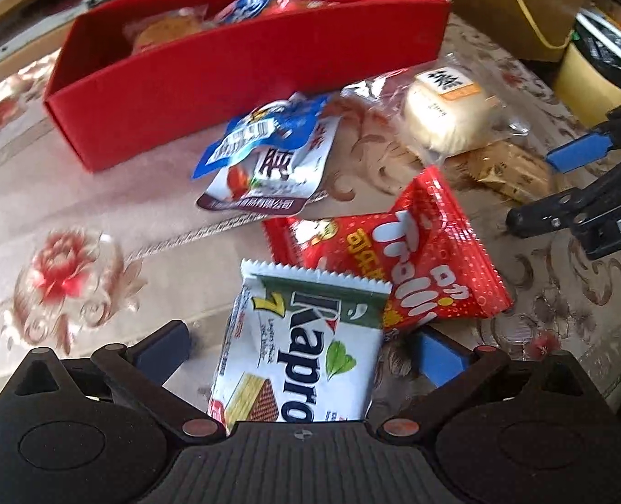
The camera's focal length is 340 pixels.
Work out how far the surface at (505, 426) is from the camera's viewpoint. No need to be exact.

0.06m.

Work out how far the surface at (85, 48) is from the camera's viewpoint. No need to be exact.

0.21m.

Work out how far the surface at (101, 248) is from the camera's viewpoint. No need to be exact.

0.17m.

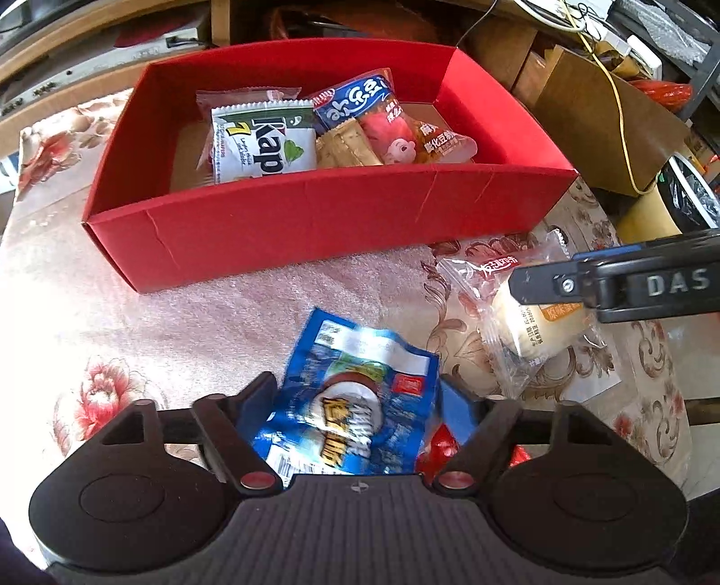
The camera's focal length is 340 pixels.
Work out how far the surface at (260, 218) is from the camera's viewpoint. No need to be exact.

0.15m.

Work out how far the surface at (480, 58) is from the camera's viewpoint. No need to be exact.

0.44m.

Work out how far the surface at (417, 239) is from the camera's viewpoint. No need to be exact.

0.20m.

